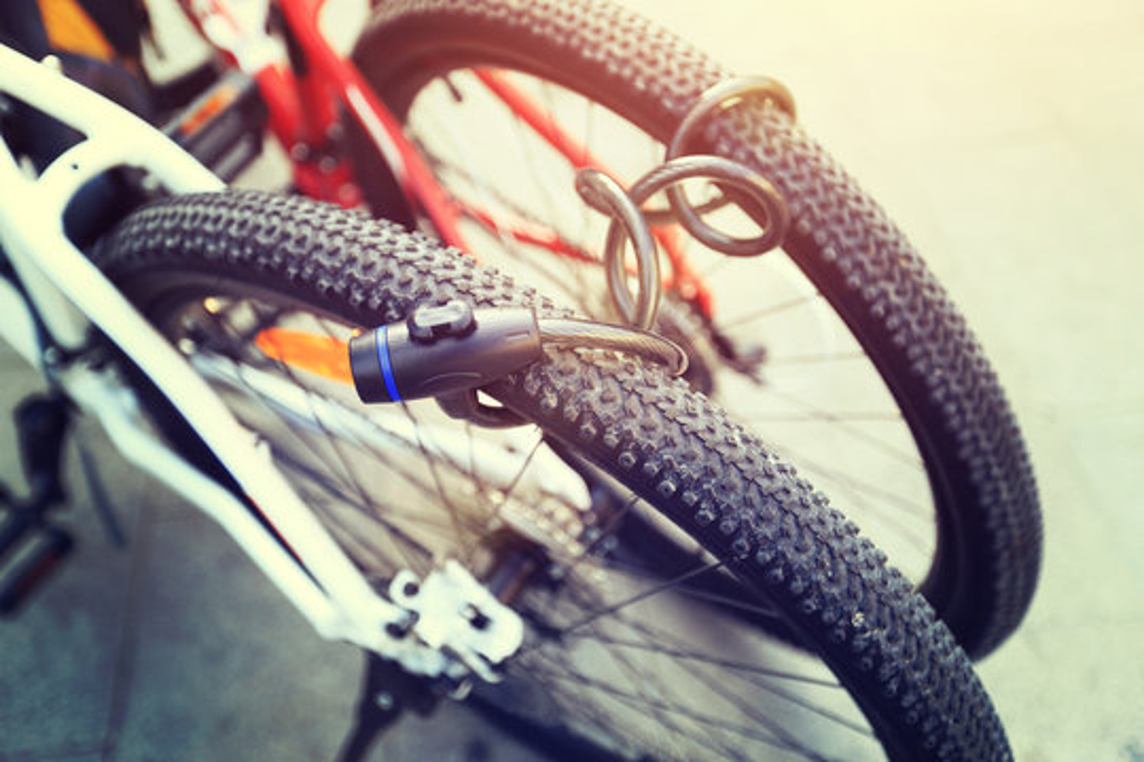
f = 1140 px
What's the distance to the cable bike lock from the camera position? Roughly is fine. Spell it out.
sixty-three centimetres
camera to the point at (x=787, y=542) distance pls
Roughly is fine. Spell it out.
sixty-seven centimetres
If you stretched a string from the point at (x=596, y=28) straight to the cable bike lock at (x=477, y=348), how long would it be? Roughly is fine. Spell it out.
thirty-three centimetres
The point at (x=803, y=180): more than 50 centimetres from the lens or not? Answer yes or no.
yes
